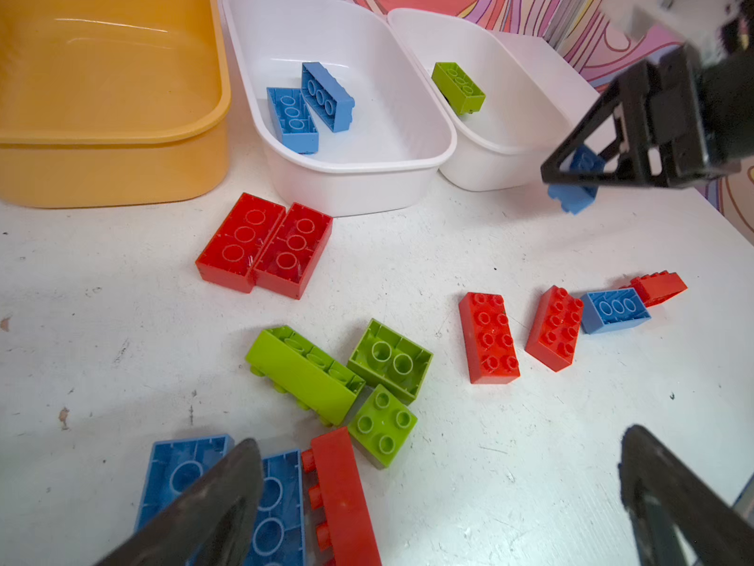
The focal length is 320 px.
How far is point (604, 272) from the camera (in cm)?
34.9
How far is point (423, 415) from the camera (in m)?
0.215
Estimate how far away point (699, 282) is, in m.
0.393
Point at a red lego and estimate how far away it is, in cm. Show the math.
Location: (341, 489)
Opposite edges: (312, 508), (364, 495)
Apparent size = sqrt((364 - 312)^2 + (508 - 495)^2) = 54 px
Actual size: about 2.6 cm
Depth = focal length * actual size / apparent size = 320 * 2.6 / 54 = 15.4 cm
